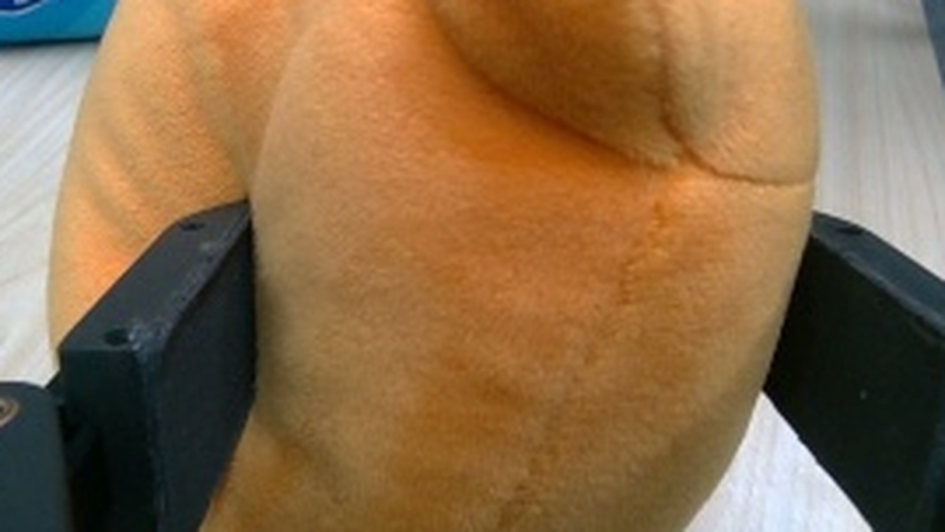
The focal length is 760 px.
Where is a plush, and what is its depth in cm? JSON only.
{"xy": [453, 47], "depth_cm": 6.9}
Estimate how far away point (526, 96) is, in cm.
6.7
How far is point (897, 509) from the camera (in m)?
0.069
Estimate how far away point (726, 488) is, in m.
0.150
